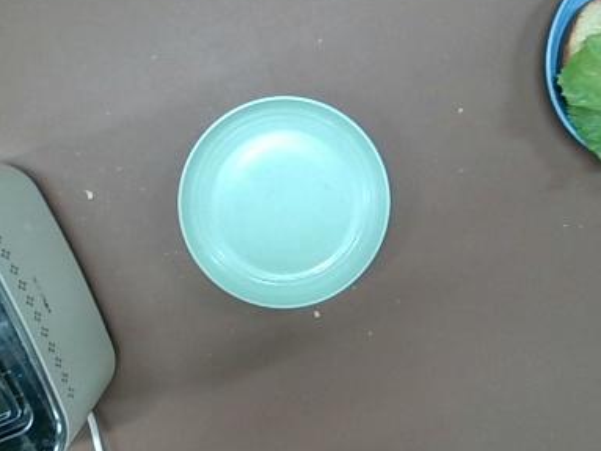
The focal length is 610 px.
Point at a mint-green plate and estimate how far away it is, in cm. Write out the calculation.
Pixel: (283, 183)
Opposite edges: (209, 277), (359, 127)
Size in pixels = √((359 − 209)² + (277 − 127)²) = 212 px
True size ≈ 19.9 cm
Distance from the camera = focal length × true size ÷ size in pixels = 610 × 19.9 ÷ 212 = 57.3 cm
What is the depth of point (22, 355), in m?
0.44
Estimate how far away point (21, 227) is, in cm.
50.2
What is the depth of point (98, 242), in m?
0.60
